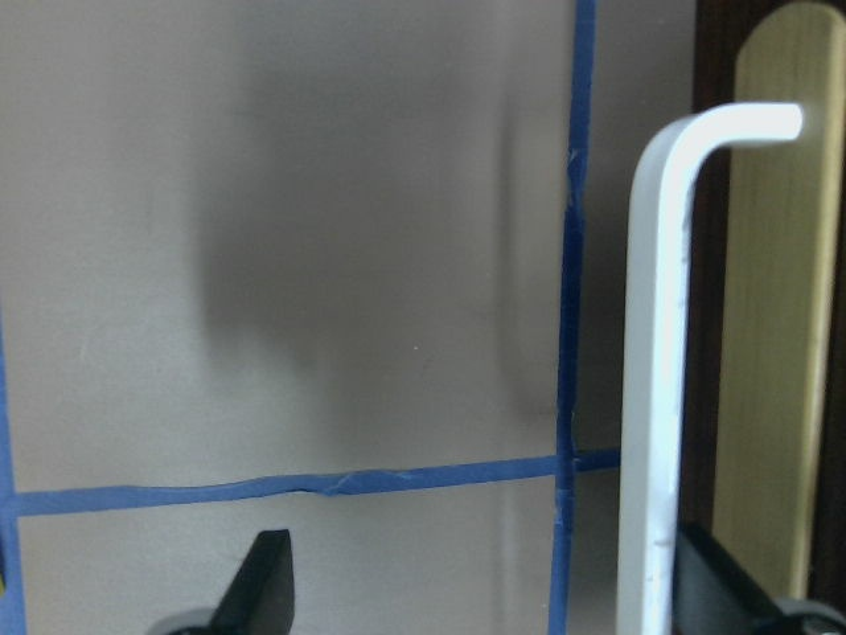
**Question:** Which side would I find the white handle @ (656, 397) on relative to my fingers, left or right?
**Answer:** Right.

